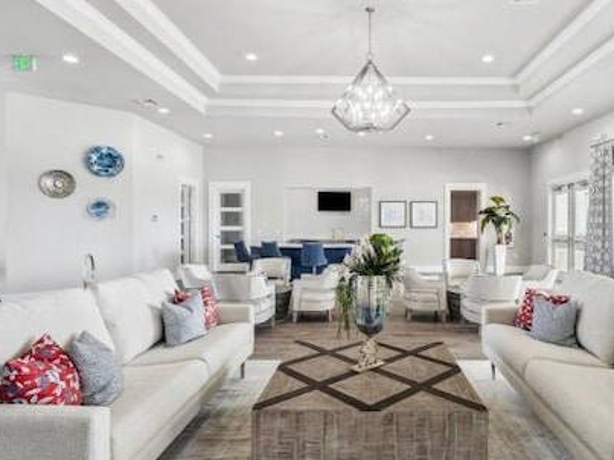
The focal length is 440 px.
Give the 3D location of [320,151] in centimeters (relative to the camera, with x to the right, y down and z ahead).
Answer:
(33, -165, 934)

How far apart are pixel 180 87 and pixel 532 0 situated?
4292 millimetres

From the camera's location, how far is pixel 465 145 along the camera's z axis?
857cm

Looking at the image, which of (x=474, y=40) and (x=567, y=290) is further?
(x=474, y=40)

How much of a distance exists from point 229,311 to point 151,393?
1608mm

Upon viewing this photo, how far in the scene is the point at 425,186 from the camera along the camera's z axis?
9114mm

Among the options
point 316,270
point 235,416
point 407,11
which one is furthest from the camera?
point 316,270

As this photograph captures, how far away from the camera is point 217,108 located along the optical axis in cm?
683

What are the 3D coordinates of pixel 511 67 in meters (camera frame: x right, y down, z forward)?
(2.62, -2.08, 5.37)

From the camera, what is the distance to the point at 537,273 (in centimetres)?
512

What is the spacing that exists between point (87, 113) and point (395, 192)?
18.2 ft

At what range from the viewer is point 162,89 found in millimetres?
5706

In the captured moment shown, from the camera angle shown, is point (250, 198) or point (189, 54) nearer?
point (189, 54)

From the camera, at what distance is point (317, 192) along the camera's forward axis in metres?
11.6

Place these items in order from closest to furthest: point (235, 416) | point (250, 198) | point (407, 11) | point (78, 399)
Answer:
point (78, 399) < point (235, 416) < point (407, 11) < point (250, 198)

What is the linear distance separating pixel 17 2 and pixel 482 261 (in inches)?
333

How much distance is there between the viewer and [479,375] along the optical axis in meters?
3.84

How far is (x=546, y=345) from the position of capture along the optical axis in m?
3.09

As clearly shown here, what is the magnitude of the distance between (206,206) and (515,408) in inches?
307

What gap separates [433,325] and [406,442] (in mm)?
3819

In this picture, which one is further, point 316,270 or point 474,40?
point 316,270

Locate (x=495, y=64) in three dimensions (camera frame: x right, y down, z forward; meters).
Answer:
(2.37, -2.07, 5.27)

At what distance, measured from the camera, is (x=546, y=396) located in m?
2.40
